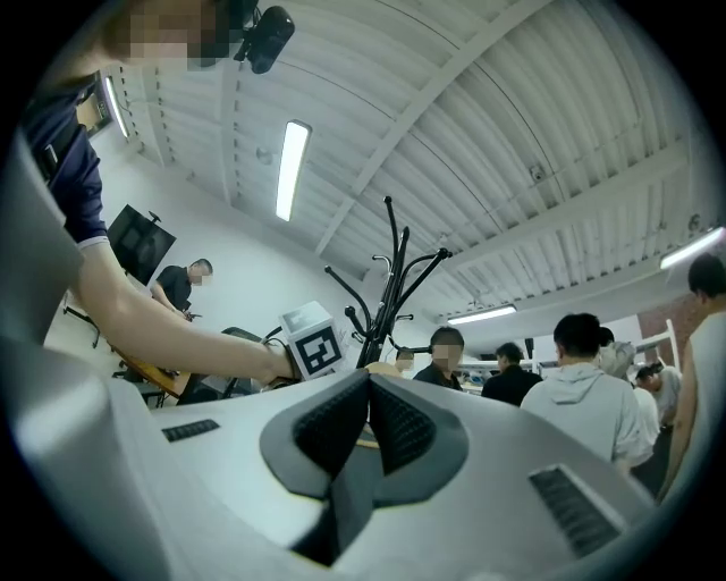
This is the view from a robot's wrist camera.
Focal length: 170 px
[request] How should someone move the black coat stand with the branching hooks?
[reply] Grip it by its central pole and keep it upright so it does not tip over.
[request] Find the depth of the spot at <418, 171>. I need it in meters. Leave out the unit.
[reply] 1.3
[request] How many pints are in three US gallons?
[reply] There are 24 pints in three US gallons.
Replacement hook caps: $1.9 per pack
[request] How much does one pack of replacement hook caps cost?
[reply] $1.9
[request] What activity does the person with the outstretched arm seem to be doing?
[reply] Testing or recording with robotics gear
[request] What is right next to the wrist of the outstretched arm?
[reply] A white cube with a black square pattern
